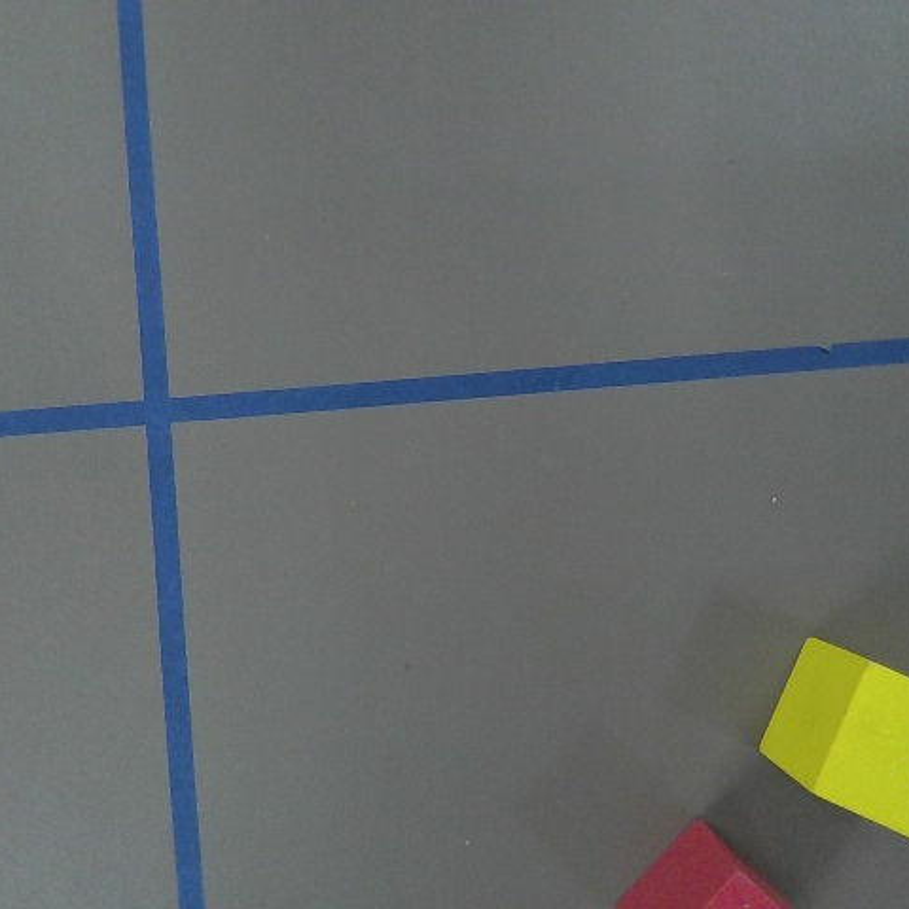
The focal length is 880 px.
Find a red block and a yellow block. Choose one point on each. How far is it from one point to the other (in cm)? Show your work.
Red block: at (697, 872), depth ~ 32.0 cm
Yellow block: at (879, 743), depth ~ 29.7 cm
Difference across the image ~ 7.7 cm
Depth difference = 32.0 - 29.7 = 2.3 cm
Distance = sqrt(difference across the image**2 + depth difference**2) = sqrt(7.7**2 + 2.3**2) = 8.0 cm
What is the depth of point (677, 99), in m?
0.357
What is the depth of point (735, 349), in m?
0.354
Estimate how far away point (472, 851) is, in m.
0.348
